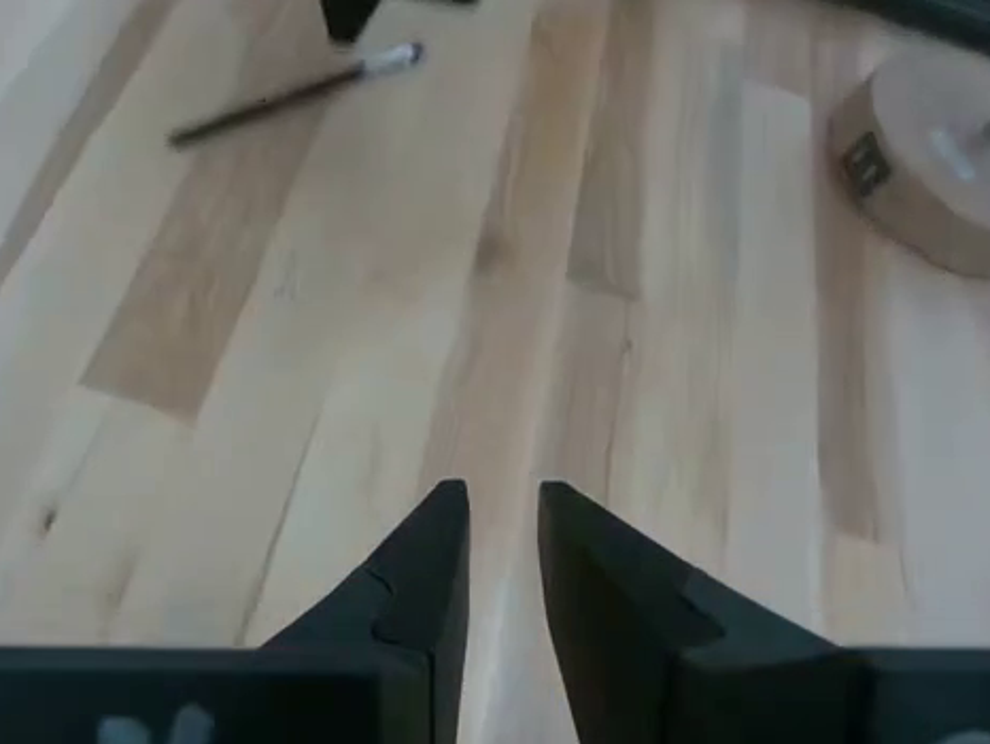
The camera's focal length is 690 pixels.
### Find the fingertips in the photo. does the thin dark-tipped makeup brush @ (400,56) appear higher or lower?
higher

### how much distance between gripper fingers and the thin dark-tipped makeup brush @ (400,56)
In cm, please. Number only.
31.7

